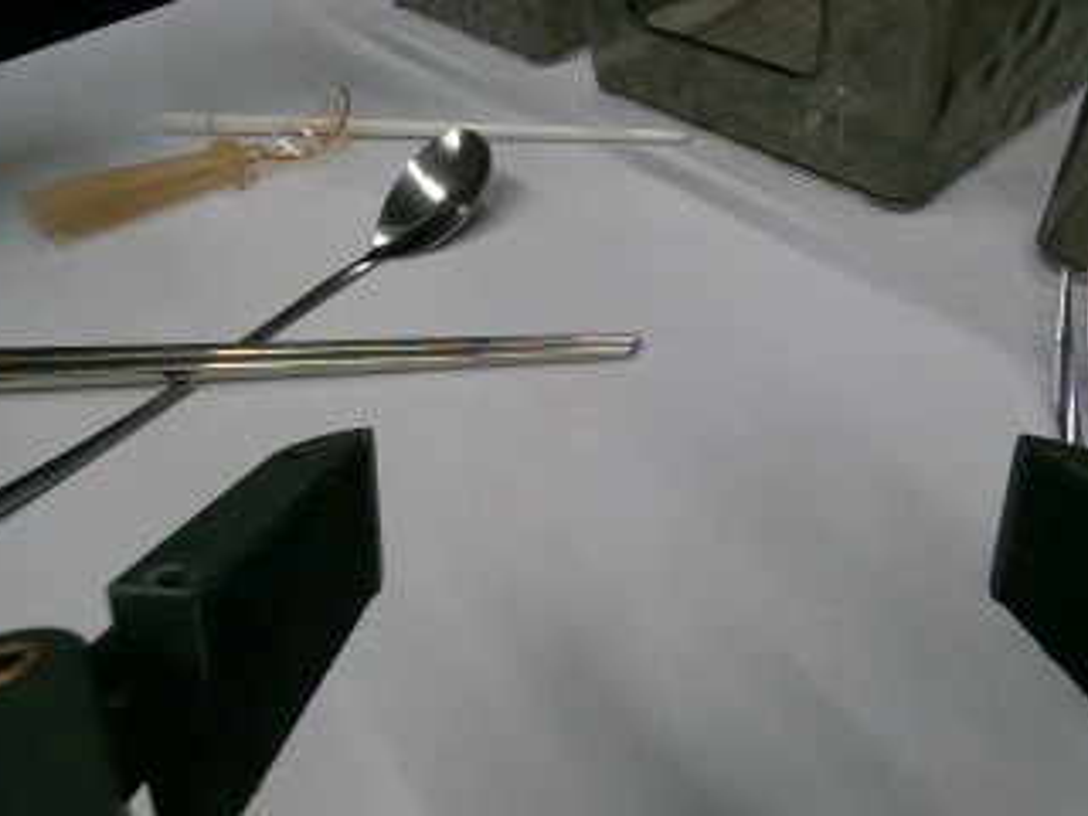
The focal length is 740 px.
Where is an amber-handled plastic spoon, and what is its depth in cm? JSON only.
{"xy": [93, 202], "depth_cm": 28.1}
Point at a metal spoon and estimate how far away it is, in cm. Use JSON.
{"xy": [433, 195], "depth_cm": 23.9}
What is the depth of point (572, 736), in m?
0.134
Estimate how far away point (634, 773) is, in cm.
12.8
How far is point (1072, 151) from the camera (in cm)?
17.2
